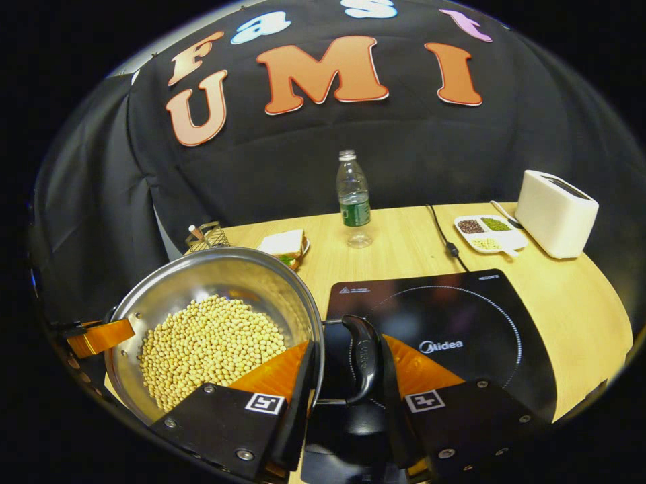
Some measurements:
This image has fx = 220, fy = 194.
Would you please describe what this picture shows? A gripper holds the handle of a metal pan full of beans beside a black cooktop on a wooden table, with a plastic bottle, a divided dish and a white appliance behind, and large letters on a dark curtain.
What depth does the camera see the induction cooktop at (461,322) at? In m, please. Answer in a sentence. The induction cooktop at (461,322) appears at a camera distance of 0.201 m.
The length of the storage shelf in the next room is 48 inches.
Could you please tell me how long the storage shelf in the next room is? 48 inches
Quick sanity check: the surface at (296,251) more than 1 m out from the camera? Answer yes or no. no
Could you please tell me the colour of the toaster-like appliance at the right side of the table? White
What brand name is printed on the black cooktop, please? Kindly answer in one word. Midea
